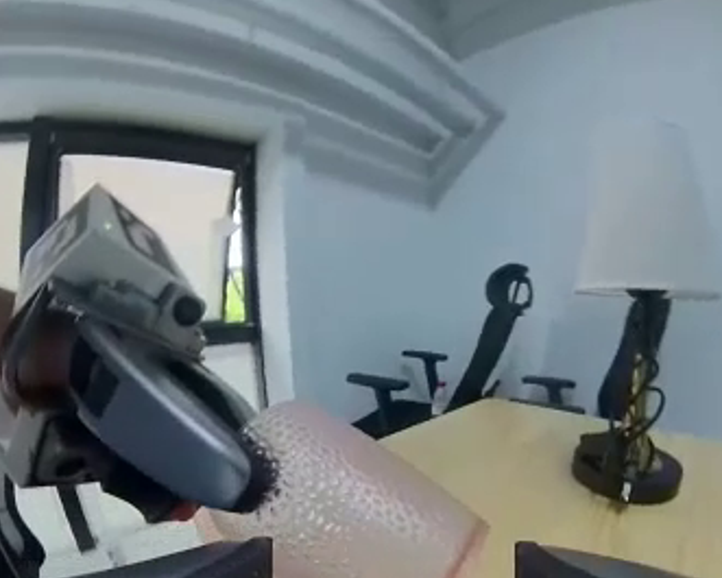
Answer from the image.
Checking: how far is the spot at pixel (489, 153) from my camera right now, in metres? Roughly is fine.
The spot at pixel (489, 153) sits about 1.76 m away.
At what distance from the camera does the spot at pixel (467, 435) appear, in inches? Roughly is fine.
Approximately 17 in.
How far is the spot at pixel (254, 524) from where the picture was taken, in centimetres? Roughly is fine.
It's 10 cm away.
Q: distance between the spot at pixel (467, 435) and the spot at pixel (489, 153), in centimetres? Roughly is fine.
I get 172 cm.
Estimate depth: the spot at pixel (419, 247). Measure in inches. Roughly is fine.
I'd estimate 76 in.
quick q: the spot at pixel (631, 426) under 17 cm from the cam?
no
